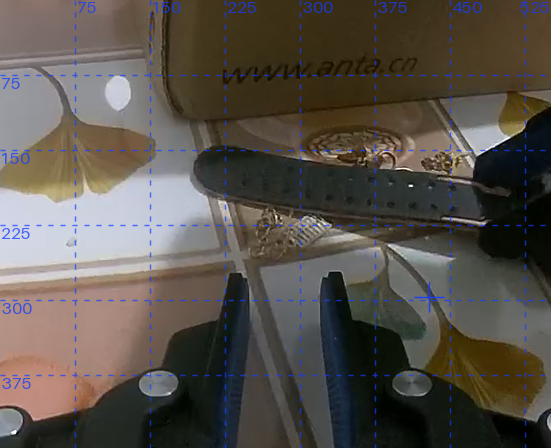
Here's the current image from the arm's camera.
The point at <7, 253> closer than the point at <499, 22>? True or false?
True.
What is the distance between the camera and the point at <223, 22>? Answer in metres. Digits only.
0.140
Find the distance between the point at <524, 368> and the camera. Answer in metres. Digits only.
0.136
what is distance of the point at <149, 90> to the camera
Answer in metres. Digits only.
0.179
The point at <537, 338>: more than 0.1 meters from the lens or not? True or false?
True.
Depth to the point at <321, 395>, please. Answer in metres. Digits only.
0.124
